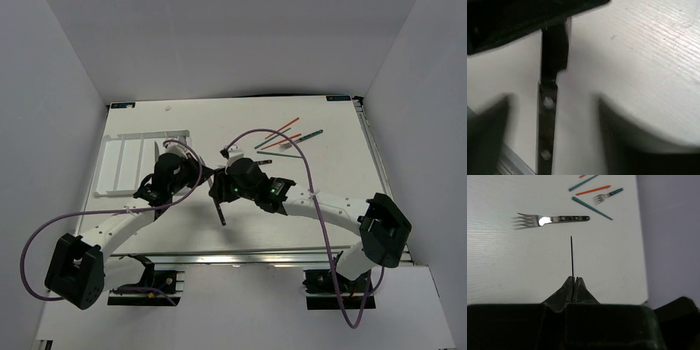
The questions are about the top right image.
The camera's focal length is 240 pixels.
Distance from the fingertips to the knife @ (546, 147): 3.6cm.
